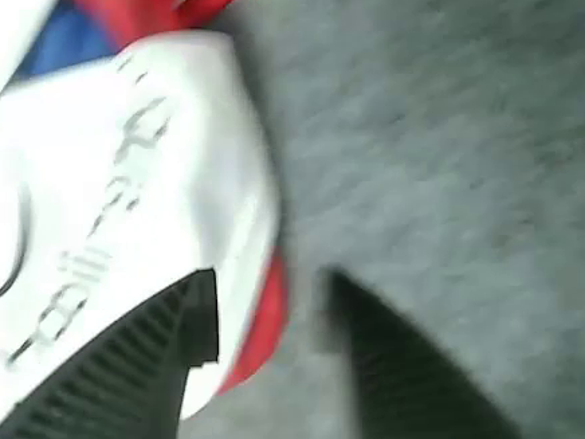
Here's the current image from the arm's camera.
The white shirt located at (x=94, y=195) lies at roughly 197 mm from the camera.
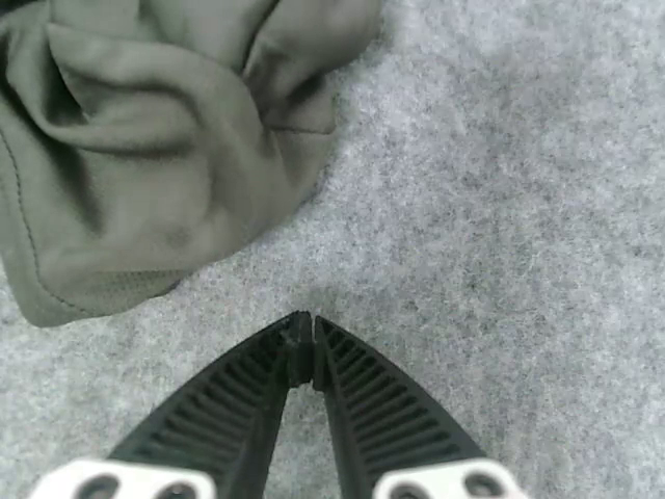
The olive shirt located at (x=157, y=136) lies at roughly 109 mm from the camera.
